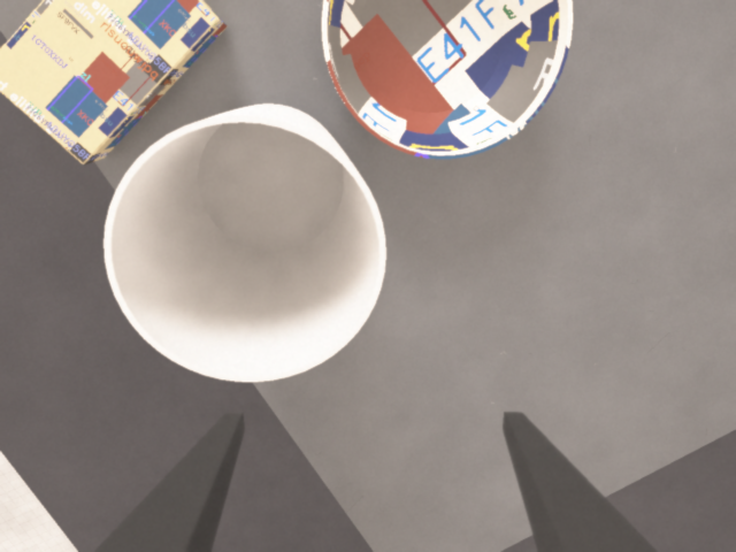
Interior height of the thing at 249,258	0.132 m
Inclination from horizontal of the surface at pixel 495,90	45°
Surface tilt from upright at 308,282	1°
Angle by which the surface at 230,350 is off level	90°
